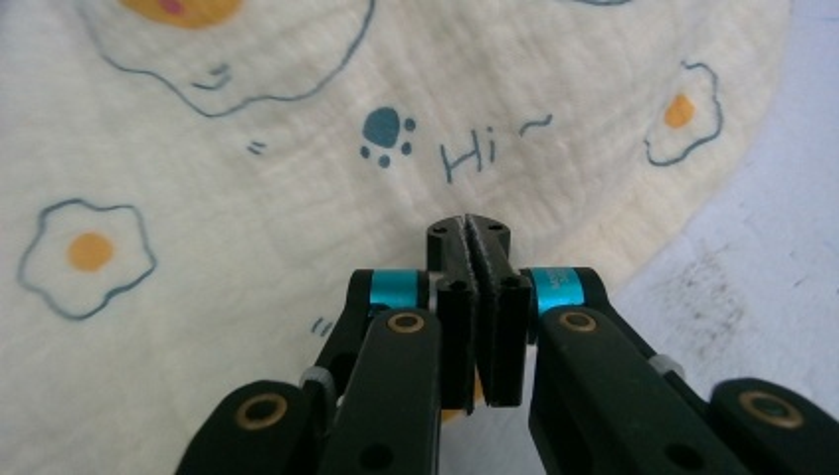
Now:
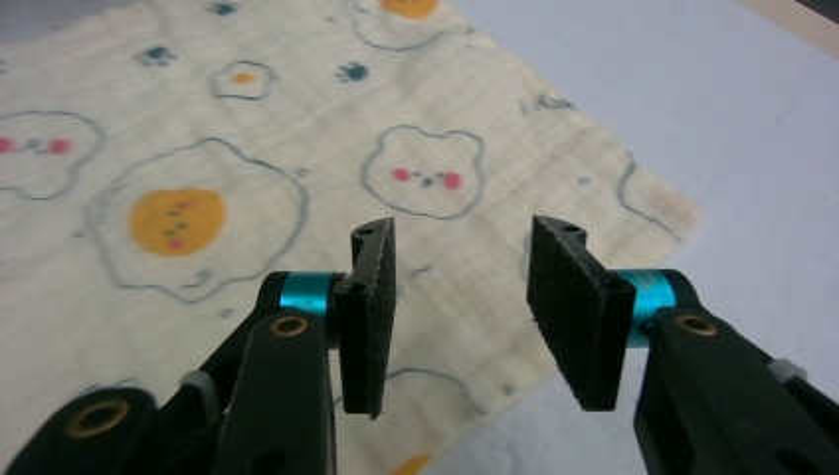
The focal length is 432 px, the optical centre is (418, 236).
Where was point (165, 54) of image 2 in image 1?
out of view
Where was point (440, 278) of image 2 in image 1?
[683, 174]
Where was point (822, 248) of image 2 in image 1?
out of view
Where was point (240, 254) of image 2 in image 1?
[441, 109]
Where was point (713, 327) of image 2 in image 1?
on the gripper
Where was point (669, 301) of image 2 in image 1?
on the gripper
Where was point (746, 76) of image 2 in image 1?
out of view
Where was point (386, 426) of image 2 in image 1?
hidden
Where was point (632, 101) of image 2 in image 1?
out of view
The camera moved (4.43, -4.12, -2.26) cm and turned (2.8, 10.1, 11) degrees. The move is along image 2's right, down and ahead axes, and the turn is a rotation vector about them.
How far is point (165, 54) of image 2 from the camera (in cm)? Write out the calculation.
Same point in image 1: out of view, so can't triangulate
Depth: about 21.8 cm
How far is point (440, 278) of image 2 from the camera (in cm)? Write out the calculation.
Same point in image 1: (683, 174)
Lens distortion: small
With the camera's turn undone = (683, 174) rotated by (-2.8, -10.1, -11) degrees = (574, 161)
Shift in x = 574 - 440 = 134 px
Pixels from centre = 574 - 418 = 156 px
Depth = (focal length * move right - pixels from centre * move ahead) / shift = (432 * 4.43 - 156 * (-2.26)) / 134 = (1913.76 - (-352.56)) / 134 = 2266.32 / 134 = 16.9 cm
